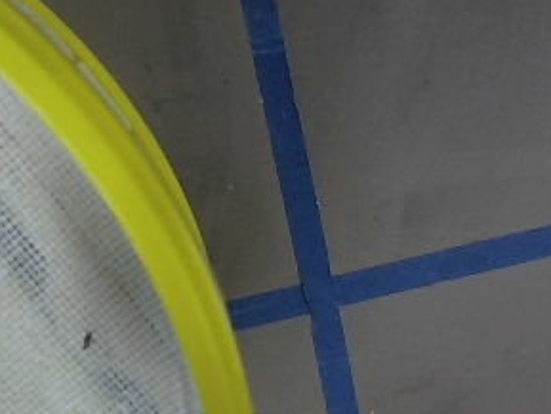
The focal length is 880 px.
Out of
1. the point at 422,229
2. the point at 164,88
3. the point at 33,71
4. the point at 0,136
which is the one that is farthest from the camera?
the point at 422,229

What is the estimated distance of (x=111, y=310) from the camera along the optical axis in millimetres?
159

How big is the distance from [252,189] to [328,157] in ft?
0.082

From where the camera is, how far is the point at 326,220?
0.896 ft

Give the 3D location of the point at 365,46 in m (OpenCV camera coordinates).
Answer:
(0.027, -0.048, 0.265)

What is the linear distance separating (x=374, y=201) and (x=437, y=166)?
22 millimetres

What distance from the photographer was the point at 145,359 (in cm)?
16.1

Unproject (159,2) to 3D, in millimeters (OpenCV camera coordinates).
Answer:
(-34, -59, 251)

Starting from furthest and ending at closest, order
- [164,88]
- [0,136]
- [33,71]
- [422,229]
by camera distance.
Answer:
1. [422,229]
2. [164,88]
3. [0,136]
4. [33,71]

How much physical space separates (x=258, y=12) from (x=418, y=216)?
0.080 meters

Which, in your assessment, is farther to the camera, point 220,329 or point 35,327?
point 35,327

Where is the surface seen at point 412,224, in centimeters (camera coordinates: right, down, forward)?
(4.2, 0.5, 27.9)

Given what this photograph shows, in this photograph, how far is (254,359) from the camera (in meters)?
0.277

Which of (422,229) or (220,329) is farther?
(422,229)

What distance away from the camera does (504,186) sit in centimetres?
28.2

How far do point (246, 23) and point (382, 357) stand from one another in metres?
0.112

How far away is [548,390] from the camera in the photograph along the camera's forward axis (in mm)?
298

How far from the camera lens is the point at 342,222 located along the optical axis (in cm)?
27.4

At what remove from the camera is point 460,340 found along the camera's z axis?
289mm

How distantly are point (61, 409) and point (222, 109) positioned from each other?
11.9cm

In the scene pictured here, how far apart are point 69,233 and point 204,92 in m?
0.112

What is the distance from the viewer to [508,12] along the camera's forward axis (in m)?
0.271

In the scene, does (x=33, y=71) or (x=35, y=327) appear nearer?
(x=33, y=71)
